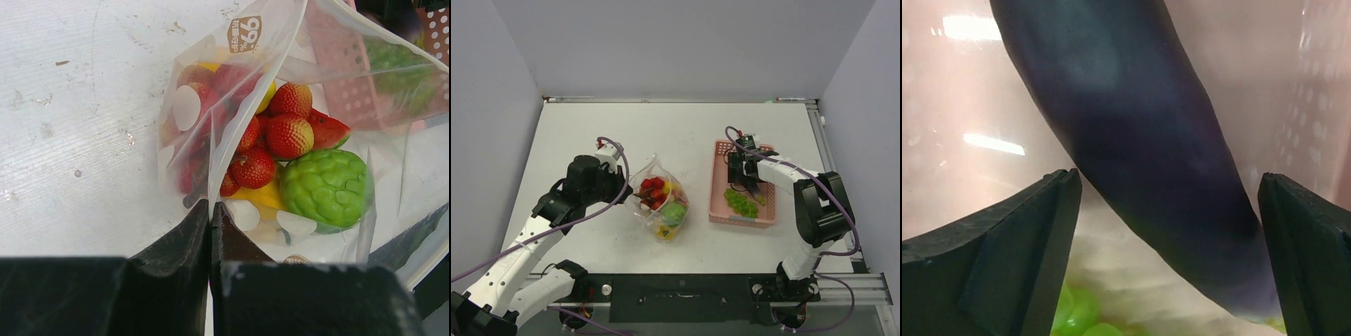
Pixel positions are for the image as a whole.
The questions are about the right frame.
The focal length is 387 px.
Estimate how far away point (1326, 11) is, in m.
0.15
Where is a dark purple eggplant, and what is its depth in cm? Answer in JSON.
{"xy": [1131, 105], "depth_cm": 10.9}
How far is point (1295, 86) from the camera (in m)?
0.16
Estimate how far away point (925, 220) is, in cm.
15.6
